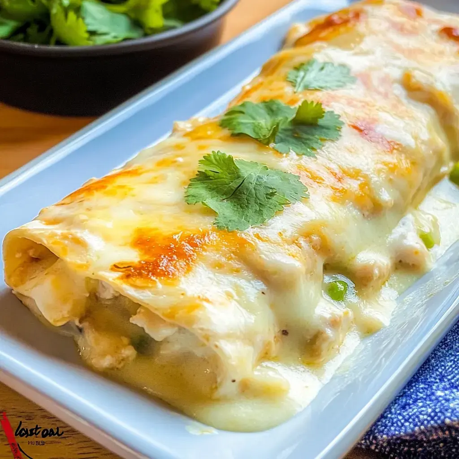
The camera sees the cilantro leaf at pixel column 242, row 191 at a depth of 0.225 meters.
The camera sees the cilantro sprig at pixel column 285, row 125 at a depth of 0.249 meters.
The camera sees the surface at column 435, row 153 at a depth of 0.268 meters.
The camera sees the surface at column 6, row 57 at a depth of 0.291 meters.
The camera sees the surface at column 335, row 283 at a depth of 0.237 meters.
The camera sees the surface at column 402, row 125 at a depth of 0.263 meters.
